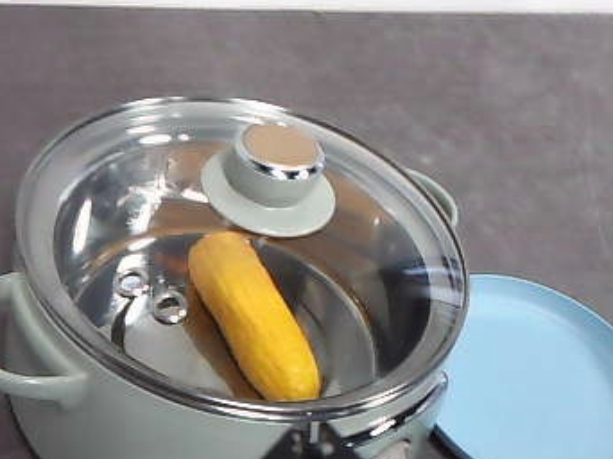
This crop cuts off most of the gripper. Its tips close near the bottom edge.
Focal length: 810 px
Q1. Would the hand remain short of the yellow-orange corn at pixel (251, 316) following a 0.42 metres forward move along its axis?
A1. no

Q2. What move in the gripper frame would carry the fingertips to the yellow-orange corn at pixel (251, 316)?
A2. 0.033 metres to the left, 0.104 metres down and 0.305 metres forward

